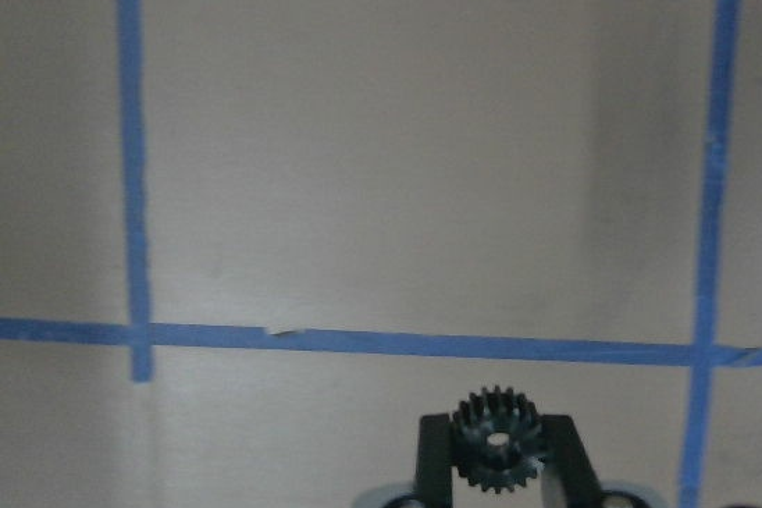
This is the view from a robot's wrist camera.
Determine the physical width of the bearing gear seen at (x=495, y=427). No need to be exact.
2 cm
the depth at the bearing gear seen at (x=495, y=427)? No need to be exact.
14 cm
